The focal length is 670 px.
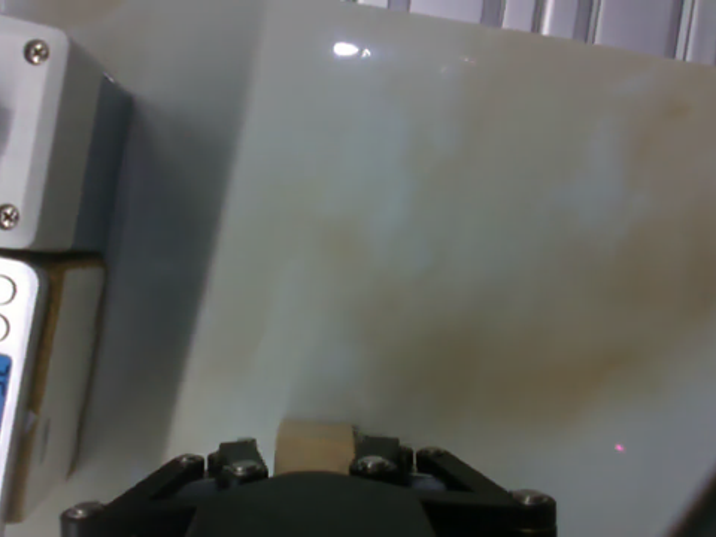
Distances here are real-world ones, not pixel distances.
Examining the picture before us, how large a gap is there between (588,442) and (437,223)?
11.0cm

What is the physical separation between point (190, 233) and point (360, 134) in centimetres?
8.1

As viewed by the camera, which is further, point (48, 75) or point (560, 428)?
point (560, 428)

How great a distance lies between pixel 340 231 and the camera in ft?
0.914

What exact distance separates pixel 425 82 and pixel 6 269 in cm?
17.5

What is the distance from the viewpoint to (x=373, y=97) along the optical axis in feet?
0.917

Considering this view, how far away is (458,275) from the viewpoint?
28.2 centimetres

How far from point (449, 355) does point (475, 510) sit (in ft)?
0.525

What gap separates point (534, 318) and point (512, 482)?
0.224 feet

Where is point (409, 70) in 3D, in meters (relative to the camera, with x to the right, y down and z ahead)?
(0.021, -0.082, 0.281)

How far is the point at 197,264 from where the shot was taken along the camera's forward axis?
0.275 m

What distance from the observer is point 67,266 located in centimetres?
23.1

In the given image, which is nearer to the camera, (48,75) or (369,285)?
(48,75)

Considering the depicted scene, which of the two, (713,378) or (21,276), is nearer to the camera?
(21,276)

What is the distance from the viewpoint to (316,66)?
278mm

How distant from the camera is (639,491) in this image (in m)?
0.287

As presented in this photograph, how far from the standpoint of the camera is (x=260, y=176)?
276mm

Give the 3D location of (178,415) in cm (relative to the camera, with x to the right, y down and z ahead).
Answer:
(-7.4, 6.0, 27.4)

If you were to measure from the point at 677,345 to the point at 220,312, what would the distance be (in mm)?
190

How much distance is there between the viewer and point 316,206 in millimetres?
278

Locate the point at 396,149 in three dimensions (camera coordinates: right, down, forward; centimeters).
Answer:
(1.6, -4.9, 28.0)
